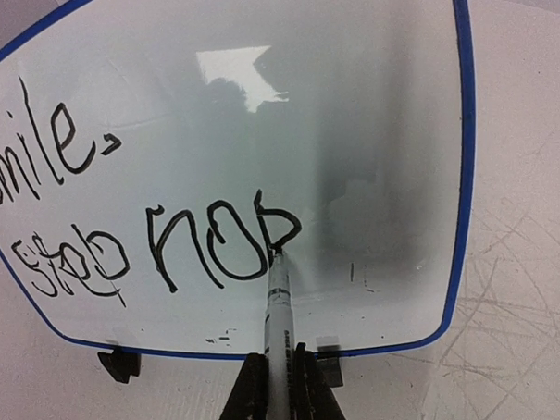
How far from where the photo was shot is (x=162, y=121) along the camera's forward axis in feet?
0.379

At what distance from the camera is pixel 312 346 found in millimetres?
172

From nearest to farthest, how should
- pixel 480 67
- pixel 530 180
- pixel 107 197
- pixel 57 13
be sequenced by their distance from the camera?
pixel 57 13, pixel 107 197, pixel 530 180, pixel 480 67

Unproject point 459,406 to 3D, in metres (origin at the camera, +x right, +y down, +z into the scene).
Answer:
(0.119, 0.131, 0.161)

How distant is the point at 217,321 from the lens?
17.0 centimetres

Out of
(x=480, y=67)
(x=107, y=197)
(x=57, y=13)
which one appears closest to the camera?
(x=57, y=13)

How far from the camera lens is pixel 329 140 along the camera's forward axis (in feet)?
0.370

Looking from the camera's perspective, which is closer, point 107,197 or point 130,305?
point 107,197

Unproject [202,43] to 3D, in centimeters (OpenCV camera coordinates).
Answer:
(-2.7, -5.8, 9.9)

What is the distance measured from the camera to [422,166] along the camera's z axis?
113mm

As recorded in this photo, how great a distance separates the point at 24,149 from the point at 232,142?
4.60 inches

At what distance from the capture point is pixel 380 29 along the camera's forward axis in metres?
0.090

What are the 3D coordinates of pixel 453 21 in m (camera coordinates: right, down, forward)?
(0.059, -0.064, 0.084)

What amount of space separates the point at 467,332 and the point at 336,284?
0.391ft

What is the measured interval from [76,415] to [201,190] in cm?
25.7

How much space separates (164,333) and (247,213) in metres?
0.111

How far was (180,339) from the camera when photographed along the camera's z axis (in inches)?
7.26

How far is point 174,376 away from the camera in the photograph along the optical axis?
8.28 inches

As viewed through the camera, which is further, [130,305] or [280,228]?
[130,305]

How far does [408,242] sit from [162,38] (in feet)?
0.422

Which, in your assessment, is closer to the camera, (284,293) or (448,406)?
(284,293)

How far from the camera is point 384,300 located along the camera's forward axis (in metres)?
0.149

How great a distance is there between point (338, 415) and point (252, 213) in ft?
0.288
